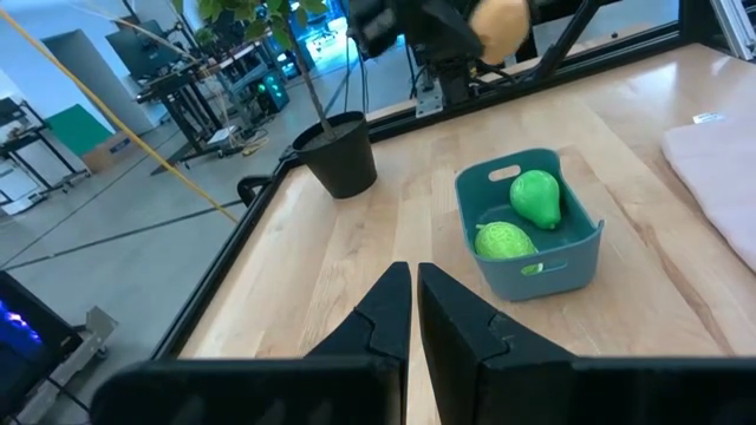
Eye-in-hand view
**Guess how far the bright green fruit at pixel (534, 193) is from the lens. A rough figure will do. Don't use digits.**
thirty-seven centimetres

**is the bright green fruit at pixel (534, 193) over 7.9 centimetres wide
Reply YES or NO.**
NO

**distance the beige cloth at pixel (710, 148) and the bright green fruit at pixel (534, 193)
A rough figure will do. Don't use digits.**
eighteen centimetres

